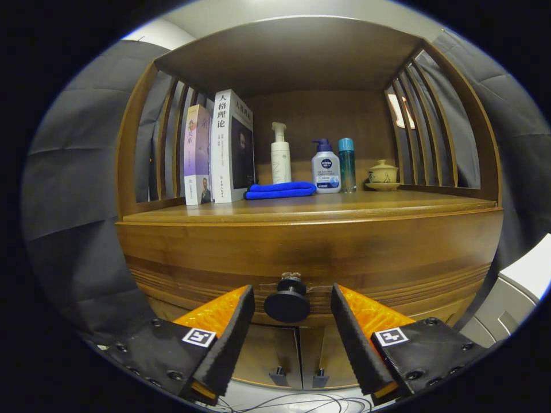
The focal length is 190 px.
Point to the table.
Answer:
(326,206)

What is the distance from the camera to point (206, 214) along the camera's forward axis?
0.661 feet

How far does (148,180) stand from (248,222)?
782 mm

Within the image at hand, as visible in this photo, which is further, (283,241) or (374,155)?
(374,155)

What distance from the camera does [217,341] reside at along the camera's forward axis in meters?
0.06

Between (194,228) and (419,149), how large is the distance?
447mm

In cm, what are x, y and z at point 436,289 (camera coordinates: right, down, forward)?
(18.3, 11.0, 13.5)

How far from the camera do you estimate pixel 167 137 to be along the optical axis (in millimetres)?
354

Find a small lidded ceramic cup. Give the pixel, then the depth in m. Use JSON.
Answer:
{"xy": [383, 174], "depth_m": 0.364}

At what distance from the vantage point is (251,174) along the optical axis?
448 millimetres

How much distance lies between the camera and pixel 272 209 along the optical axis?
200mm

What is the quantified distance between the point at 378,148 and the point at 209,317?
0.55 meters

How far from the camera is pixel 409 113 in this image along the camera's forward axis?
32.1 centimetres

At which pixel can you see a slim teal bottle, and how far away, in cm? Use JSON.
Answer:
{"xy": [347, 163], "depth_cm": 38.3}

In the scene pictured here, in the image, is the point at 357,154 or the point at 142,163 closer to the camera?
the point at 357,154

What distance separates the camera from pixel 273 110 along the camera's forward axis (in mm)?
492

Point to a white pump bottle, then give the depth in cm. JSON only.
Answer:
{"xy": [280, 155], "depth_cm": 40.0}

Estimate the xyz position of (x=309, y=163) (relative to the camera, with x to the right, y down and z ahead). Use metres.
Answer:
(0.088, -0.135, 0.490)

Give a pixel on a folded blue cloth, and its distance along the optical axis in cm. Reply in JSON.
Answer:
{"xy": [279, 190], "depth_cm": 35.3}

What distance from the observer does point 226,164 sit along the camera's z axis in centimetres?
32.6

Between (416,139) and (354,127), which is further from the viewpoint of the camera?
(354,127)

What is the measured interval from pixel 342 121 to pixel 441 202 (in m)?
0.41
